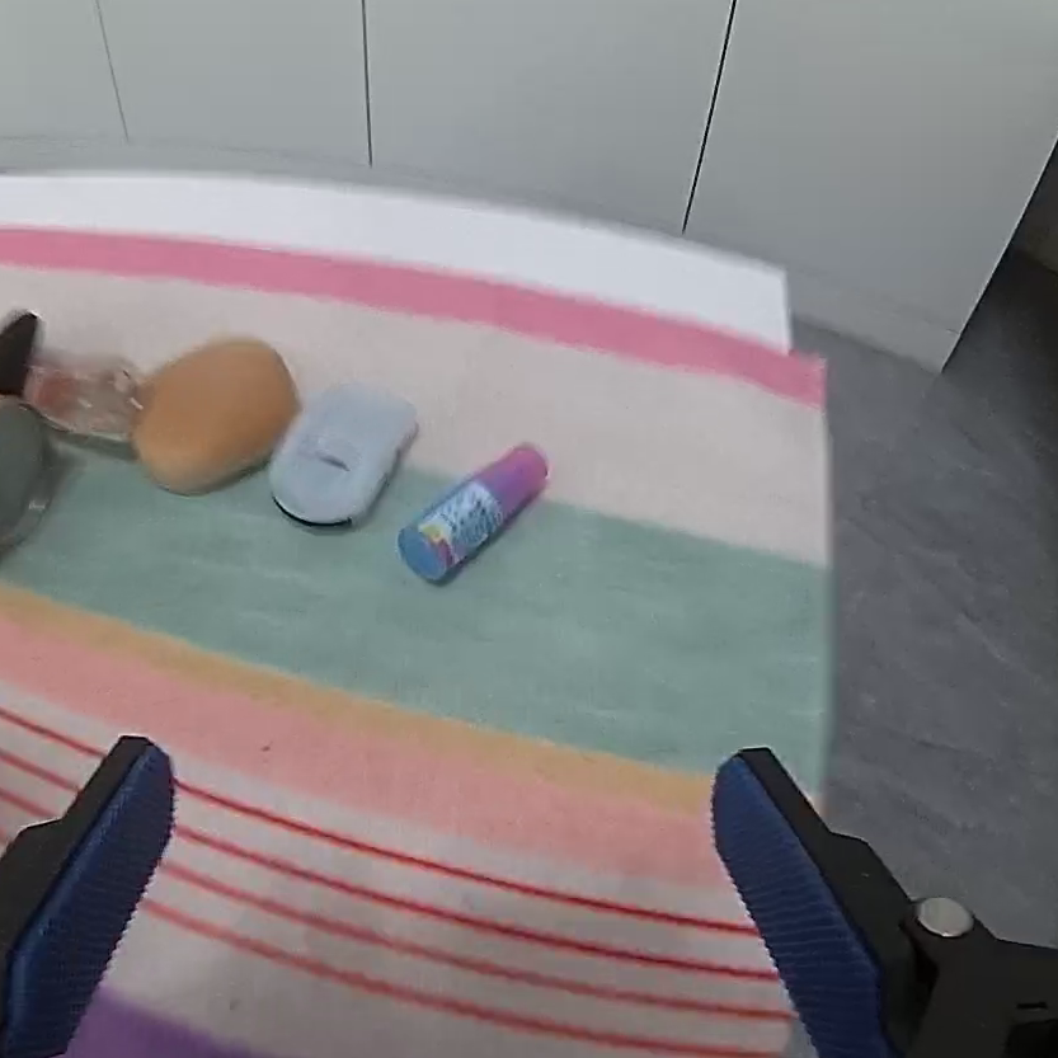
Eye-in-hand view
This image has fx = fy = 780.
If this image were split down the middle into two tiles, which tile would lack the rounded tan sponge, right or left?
right
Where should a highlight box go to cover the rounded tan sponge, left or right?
left
